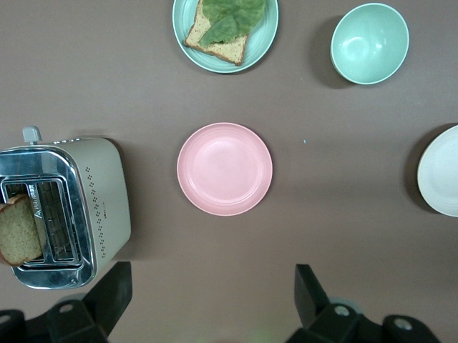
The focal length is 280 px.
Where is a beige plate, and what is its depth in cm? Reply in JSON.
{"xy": [439, 171], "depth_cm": 55.7}
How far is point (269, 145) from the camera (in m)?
0.583
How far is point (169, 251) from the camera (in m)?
0.645
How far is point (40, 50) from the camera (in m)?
0.562
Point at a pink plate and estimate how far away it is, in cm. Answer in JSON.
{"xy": [224, 168], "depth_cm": 59.8}
